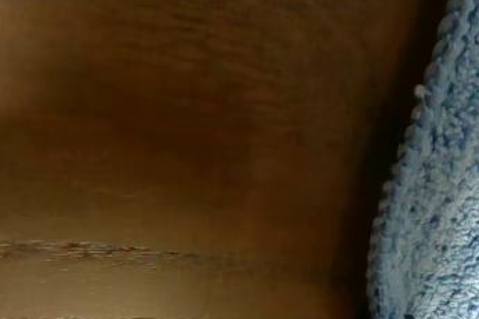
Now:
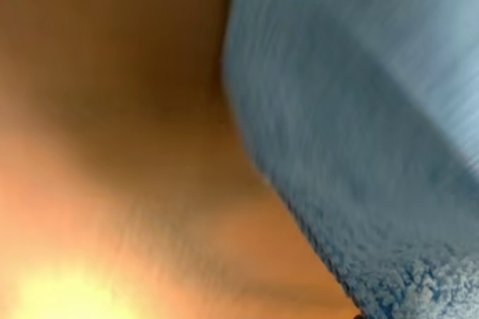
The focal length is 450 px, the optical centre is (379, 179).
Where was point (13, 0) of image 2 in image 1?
out of view
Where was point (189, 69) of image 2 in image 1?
out of view
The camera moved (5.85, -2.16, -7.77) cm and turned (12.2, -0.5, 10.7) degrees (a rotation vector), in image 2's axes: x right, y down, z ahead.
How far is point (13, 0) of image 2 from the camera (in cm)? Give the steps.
Match in image 1: out of view, so can't triangulate
Estimated depth: about 11.1 cm
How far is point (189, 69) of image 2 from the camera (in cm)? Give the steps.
Match in image 1: out of view, so can't triangulate
Estimated depth: about 13.4 cm
